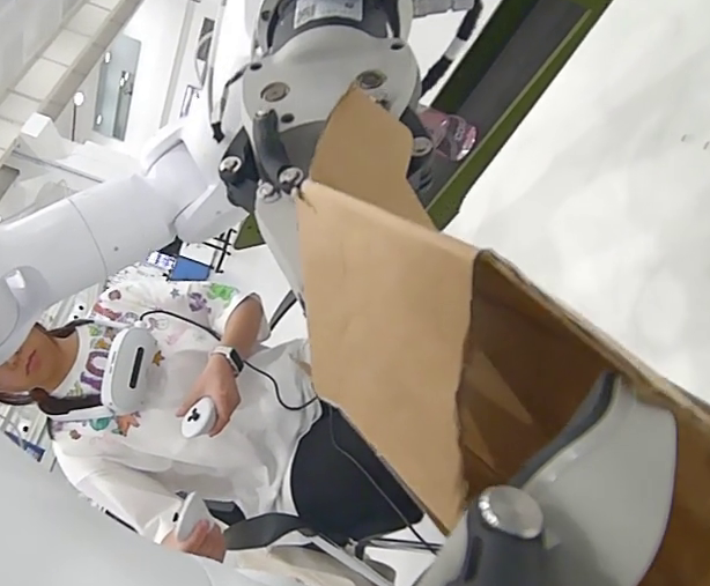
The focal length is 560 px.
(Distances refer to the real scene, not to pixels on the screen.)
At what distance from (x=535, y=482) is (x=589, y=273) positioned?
386 mm

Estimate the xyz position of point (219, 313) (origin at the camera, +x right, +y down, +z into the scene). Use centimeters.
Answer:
(-25.3, 3.3, 99.7)

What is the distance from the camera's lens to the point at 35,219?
46.5cm

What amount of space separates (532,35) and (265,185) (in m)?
0.864

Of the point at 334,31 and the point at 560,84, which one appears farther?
the point at 560,84

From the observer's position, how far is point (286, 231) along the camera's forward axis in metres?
0.211

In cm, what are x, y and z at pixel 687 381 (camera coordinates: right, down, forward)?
(18.1, 4.9, 33.9)

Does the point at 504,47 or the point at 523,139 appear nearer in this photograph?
the point at 523,139

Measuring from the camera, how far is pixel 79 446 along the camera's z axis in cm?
89.8

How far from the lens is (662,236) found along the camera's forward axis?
38.6cm

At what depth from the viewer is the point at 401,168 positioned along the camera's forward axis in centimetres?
21.1

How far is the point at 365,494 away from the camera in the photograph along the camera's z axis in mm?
839

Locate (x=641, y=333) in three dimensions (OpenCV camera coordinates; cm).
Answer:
(17.5, 2.5, 38.0)

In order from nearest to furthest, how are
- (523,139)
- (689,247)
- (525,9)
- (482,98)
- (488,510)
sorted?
(488,510) < (689,247) < (523,139) < (525,9) < (482,98)

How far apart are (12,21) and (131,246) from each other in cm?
633.3

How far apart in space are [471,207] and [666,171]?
26.1cm

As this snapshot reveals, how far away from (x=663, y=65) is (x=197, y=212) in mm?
373

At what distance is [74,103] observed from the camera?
18.540ft

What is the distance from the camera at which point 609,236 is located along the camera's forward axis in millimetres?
432

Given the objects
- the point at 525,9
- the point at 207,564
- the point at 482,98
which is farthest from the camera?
the point at 482,98

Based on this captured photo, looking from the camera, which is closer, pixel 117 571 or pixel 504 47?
pixel 117 571

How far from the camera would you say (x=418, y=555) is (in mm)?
954

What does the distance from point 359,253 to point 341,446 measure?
0.743m
